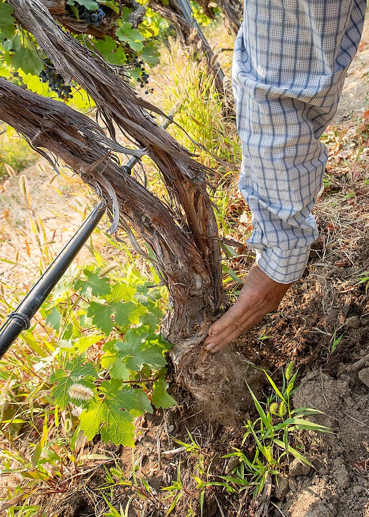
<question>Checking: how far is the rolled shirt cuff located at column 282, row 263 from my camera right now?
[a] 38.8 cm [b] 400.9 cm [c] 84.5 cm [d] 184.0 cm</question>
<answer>[c]</answer>
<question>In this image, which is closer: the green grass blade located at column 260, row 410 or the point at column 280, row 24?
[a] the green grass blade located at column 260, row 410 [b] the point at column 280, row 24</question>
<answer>[b]</answer>
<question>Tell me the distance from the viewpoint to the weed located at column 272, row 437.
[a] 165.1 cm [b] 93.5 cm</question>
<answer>[b]</answer>
